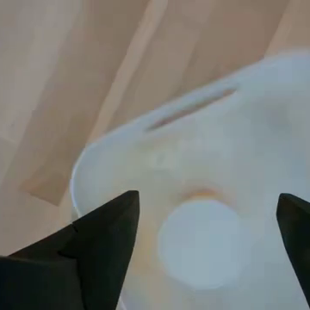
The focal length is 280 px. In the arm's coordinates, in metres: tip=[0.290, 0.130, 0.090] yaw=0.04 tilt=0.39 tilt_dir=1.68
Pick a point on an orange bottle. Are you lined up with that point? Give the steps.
Orange bottle: pixel (201, 244)
Where the gripper would land: (202, 188)
Gap right in the image: about -0.001 m
Gap up in the image: about -0.040 m
Image right, in the arm's axes = (cos(yaw), sin(yaw)) = (cos(0.04), sin(0.04)) = (0.999, 0.040)
Image up, in the arm's axes = (-sin(yaw), cos(yaw)) = (-0.040, 0.999)
Move = gap right * image right + gap up * image up = -0.001 * (0.999, 0.040) + (-0.040) * (-0.040, 0.999) = (0.001, -0.040) m
Target = tip + move = (0.290, 0.130) + (0.001, -0.040) = (0.291, 0.090) m
Length of the move = sqrt(0.001^2 + (-0.040)^2) = 0.040 m
Lined up (within 0.02 m)? 0.040 >= 0.02, so no
